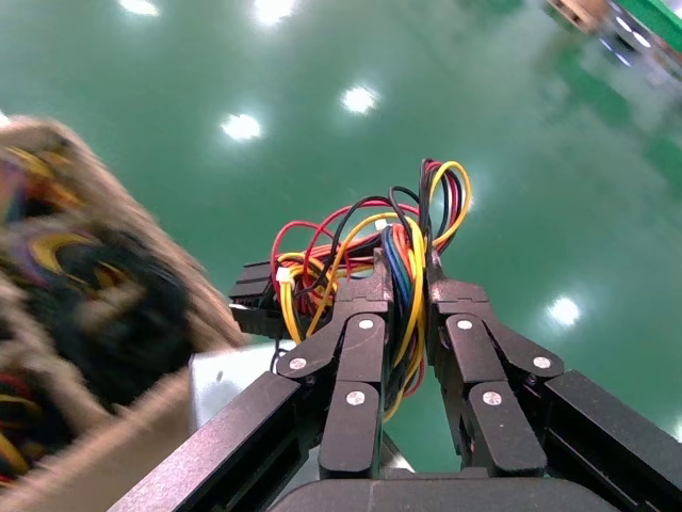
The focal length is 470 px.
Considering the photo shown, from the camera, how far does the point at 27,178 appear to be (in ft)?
1.272

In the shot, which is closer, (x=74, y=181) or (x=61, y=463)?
(x=61, y=463)

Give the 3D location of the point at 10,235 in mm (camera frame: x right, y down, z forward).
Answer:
(-248, -16, 366)

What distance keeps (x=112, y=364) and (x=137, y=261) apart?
80 millimetres

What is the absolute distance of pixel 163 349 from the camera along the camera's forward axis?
0.374 meters

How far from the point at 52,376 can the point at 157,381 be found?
0.238ft

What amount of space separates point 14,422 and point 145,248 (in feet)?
0.484

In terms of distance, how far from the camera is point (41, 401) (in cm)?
33.0

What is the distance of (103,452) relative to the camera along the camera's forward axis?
294 millimetres

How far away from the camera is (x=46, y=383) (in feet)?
1.073

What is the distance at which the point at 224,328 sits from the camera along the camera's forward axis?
0.374 meters

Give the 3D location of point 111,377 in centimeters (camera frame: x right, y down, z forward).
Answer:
(-17.1, 9.1, 35.9)

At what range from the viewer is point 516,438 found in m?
0.076

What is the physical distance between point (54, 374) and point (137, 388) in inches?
2.39

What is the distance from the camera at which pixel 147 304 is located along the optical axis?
14.80 inches

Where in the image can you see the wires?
(401, 267)
